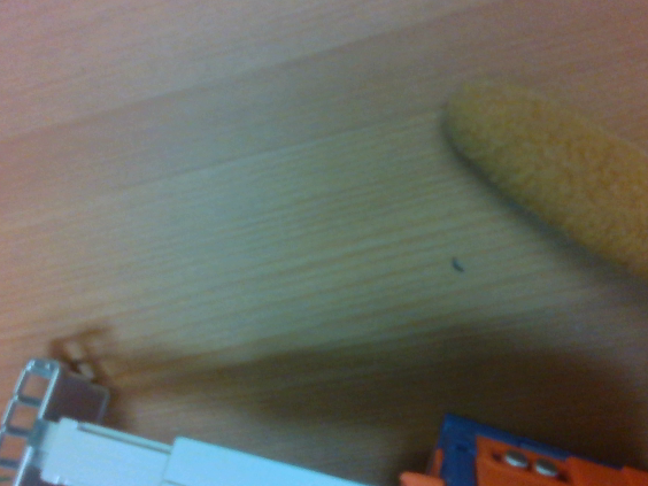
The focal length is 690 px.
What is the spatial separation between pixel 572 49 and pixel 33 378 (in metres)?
0.127

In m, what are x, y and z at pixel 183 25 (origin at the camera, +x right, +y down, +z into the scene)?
(-0.026, -0.041, 0.132)

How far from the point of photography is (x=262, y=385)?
0.147 m

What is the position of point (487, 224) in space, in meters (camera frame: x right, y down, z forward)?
(0.031, -0.003, 0.130)

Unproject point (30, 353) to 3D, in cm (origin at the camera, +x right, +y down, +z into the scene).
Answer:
(-6.3, 2.4, 15.4)

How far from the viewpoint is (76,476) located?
124 millimetres

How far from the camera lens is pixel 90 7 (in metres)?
0.135

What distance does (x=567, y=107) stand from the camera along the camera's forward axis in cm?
12.5

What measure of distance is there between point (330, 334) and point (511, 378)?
1.45 inches

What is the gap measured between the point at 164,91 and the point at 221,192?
0.071ft

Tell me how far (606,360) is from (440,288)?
3.4 cm

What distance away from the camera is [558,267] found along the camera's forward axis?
12.9cm

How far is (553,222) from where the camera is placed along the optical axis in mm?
119

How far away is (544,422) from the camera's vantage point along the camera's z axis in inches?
5.46

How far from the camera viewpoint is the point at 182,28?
5.21 inches

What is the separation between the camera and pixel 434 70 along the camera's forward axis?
126mm

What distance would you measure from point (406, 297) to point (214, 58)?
58mm

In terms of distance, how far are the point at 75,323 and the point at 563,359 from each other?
10.0 centimetres
